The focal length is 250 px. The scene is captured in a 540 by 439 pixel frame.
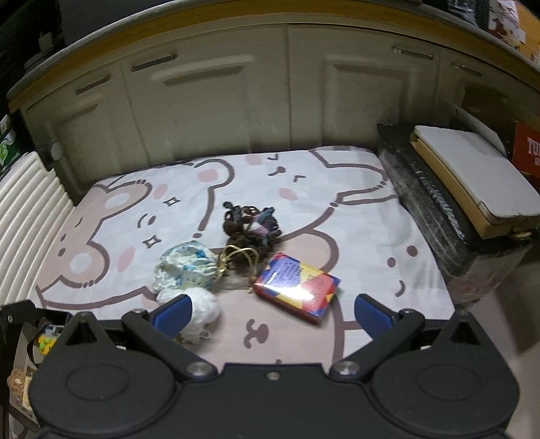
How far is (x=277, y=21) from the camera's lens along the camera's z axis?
0.334m

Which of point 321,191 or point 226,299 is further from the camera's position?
point 321,191

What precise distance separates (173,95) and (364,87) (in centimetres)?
40.2

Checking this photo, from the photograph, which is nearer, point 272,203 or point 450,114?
point 272,203

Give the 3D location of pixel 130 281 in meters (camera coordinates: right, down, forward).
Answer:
(-0.218, 0.070, 0.327)

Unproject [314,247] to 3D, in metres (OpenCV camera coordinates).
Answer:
(0.056, 0.019, 0.354)

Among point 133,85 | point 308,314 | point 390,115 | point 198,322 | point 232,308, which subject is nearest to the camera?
point 198,322

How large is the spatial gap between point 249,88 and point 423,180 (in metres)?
0.372

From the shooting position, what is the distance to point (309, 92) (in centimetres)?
45.7

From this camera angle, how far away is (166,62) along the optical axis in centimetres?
38.2

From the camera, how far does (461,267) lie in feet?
0.927

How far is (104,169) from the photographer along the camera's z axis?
54.4 cm

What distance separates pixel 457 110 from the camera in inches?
15.71

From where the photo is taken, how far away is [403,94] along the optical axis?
1.462ft

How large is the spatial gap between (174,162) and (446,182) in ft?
1.824

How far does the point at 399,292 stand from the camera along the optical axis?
29.6 cm

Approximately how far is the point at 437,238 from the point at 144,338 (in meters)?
0.380

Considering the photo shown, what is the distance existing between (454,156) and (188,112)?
518 mm

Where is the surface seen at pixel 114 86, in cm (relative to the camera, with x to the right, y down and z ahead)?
(-35.1, -32.3, 39.4)

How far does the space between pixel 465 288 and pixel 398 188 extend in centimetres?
22.2

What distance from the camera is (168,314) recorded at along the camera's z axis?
0.338 feet

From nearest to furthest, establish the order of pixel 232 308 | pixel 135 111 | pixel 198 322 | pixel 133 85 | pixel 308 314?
1. pixel 198 322
2. pixel 308 314
3. pixel 232 308
4. pixel 133 85
5. pixel 135 111
